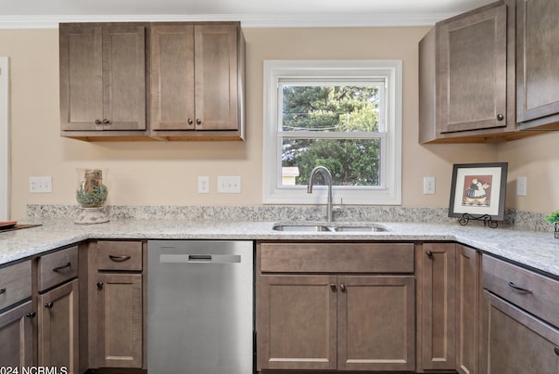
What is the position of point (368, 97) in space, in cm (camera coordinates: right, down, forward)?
(68, -68, 243)

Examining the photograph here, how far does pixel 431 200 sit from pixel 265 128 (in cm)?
134

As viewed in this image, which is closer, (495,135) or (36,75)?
(495,135)

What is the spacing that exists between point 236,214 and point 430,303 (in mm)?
1374

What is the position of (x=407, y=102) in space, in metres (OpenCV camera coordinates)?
(0.94, -0.62, 2.34)

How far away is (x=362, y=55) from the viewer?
2345 millimetres

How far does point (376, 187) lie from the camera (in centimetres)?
240

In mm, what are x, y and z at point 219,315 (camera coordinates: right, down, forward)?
(-338, 724, 1776)

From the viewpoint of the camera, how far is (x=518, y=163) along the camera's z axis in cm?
211

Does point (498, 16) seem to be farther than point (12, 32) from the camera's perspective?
No

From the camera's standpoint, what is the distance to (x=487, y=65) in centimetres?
183

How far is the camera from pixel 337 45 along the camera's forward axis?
235 cm

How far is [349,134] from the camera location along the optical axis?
2409mm

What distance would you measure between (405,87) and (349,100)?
0.41m

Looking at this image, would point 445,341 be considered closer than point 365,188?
Yes

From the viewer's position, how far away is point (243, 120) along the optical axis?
2239 millimetres

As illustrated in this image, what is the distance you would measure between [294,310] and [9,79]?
2637 mm

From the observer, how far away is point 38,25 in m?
2.37

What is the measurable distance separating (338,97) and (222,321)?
1.76m

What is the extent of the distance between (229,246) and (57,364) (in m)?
1.02

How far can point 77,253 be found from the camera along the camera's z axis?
1.75 metres
